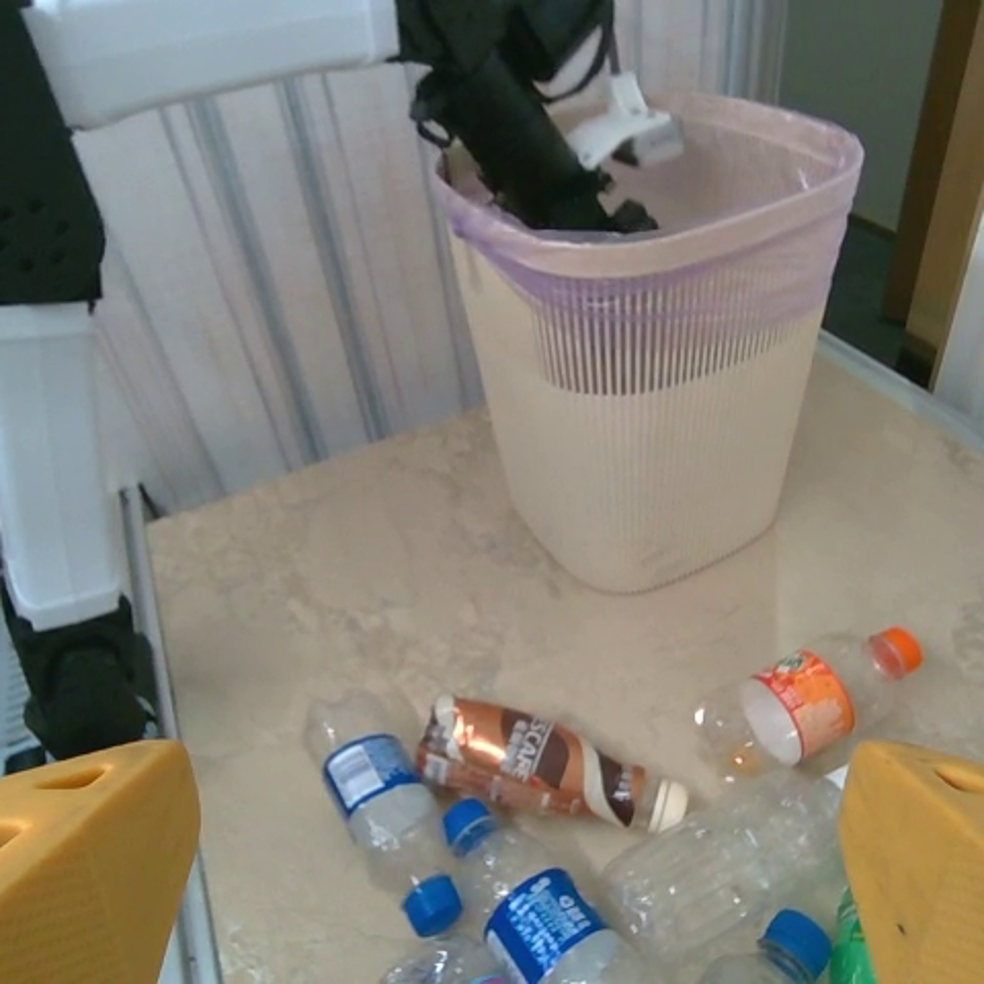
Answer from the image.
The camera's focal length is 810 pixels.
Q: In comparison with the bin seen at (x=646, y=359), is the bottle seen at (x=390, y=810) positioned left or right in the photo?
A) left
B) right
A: A)
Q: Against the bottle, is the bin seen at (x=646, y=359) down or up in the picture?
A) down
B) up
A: B)
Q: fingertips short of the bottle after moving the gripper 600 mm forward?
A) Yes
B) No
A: B)
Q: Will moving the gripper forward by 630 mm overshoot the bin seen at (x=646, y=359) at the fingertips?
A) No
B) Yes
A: B)
